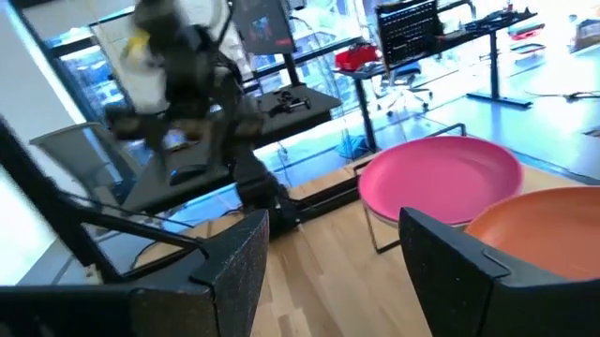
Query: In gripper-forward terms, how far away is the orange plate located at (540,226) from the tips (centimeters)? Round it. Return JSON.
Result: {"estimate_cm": 15}
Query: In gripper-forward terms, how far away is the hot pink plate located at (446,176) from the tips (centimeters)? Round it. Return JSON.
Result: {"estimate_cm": 29}
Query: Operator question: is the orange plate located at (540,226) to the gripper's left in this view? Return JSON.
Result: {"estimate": false}
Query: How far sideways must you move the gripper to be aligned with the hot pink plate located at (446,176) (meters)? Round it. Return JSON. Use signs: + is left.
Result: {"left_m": -0.18}
